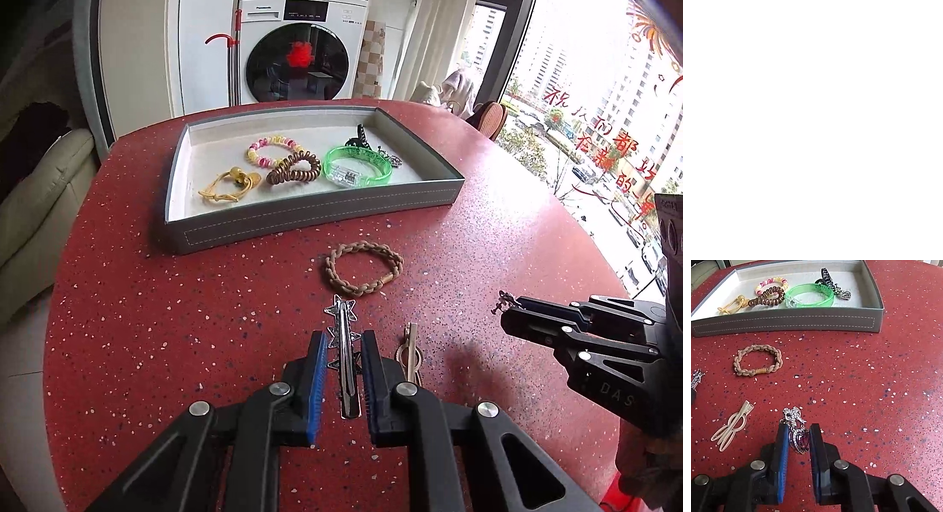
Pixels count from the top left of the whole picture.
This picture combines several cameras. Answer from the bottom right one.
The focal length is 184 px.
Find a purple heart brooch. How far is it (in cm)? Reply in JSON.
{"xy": [799, 438], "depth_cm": 12.2}
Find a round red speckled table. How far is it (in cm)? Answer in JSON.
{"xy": [922, 389], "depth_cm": 15.9}
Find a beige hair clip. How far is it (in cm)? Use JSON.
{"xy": [732, 425], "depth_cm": 16.7}
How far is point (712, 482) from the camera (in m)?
0.06
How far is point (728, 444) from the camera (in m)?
0.16
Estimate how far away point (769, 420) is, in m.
0.17
